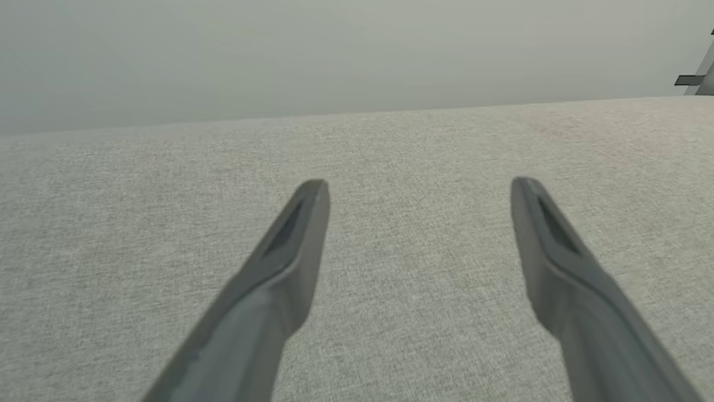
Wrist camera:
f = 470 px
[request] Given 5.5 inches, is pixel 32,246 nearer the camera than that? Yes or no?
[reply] no
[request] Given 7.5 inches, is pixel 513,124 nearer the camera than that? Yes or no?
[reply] no
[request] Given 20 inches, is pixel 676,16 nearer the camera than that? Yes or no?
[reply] no
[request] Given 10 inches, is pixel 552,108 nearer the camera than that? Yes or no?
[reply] no
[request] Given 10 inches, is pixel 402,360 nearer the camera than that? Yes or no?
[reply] yes
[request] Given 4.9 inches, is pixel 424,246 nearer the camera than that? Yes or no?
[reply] no
